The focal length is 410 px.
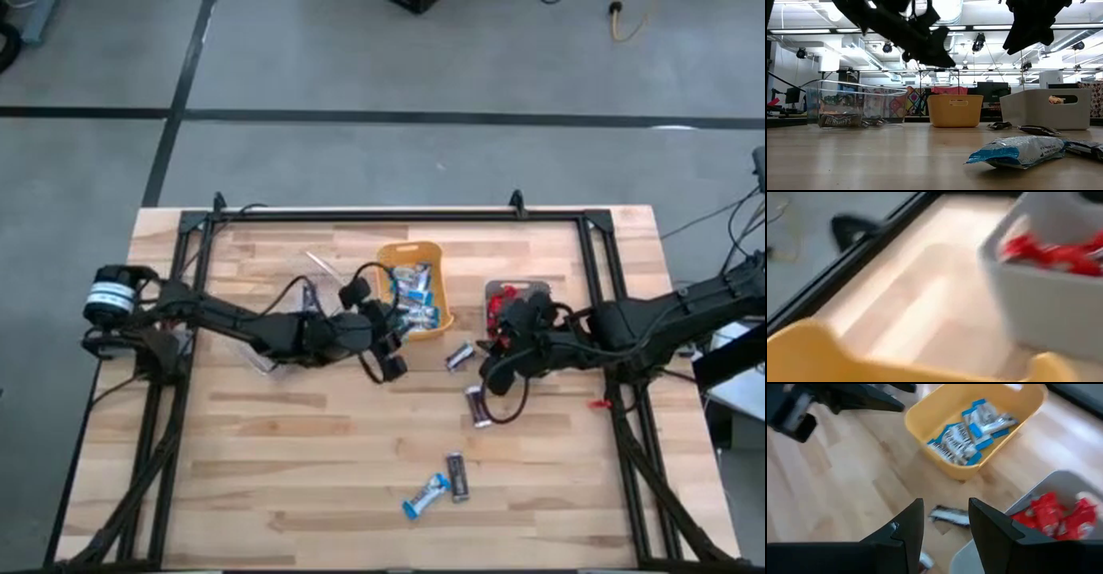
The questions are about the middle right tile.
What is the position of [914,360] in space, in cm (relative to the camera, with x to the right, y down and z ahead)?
(-1.7, 6.2, 34.6)

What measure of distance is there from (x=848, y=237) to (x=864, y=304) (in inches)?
5.07

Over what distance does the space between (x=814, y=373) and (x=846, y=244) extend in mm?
261

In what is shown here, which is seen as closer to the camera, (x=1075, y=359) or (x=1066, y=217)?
(x=1075, y=359)

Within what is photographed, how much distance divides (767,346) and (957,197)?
36.5 cm

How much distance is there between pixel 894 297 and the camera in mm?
425

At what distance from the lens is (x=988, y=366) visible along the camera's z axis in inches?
12.57

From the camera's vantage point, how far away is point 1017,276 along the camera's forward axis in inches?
10.99

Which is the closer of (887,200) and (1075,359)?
(1075,359)

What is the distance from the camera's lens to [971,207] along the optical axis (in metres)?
0.54

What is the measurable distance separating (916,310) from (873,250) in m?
0.13

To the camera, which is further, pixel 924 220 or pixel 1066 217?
pixel 924 220

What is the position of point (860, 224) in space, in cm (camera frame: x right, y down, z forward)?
(-8.5, -7.1, 51.0)

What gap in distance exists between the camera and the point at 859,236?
51.4 centimetres

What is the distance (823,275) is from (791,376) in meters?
0.19

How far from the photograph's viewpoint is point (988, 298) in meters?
0.39

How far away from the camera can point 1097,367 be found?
29.0 centimetres

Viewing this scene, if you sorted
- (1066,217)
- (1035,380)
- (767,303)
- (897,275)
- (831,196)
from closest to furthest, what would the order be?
1. (1035,380)
2. (1066,217)
3. (897,275)
4. (767,303)
5. (831,196)

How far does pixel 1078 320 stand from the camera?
0.900 ft

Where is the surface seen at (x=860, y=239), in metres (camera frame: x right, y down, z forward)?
(-0.083, -0.053, 0.499)

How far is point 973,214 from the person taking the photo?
52.6 centimetres

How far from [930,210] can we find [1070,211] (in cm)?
22.9

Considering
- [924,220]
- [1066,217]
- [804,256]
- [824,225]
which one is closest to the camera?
[1066,217]
